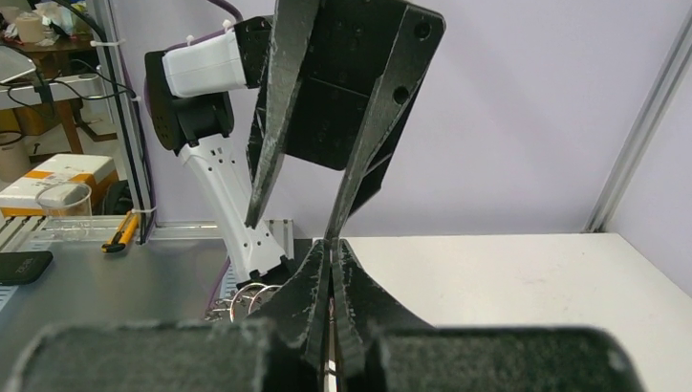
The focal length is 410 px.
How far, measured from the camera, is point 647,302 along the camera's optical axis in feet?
2.472

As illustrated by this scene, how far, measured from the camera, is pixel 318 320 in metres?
0.079

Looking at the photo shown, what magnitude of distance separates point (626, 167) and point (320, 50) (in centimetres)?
90.1

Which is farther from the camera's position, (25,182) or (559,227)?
(25,182)

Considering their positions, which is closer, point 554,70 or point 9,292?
point 9,292

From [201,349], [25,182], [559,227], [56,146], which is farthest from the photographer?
[56,146]

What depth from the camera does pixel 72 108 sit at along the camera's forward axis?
8.532ft

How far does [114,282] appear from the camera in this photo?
69.3 cm

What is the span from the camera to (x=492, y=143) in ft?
2.719

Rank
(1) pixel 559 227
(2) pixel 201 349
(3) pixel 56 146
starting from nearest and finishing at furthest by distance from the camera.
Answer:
1. (2) pixel 201 349
2. (1) pixel 559 227
3. (3) pixel 56 146

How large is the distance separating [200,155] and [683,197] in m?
0.860

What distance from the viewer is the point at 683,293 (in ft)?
2.561

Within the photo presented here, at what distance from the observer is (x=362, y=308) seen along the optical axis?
0.277 ft

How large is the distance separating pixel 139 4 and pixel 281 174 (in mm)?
373

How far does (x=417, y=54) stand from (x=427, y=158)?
641mm

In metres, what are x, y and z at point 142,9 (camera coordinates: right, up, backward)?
(-0.317, 0.291, -0.631)

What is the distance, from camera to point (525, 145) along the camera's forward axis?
840 millimetres

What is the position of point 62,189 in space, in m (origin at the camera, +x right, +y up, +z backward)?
(-0.783, 0.017, -1.110)

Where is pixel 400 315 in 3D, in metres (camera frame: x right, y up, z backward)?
(0.010, -0.023, -0.079)

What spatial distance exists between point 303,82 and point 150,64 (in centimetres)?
35.4

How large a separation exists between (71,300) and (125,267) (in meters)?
0.099

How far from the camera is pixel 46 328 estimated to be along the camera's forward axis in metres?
0.604

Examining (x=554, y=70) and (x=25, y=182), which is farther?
(x=25, y=182)
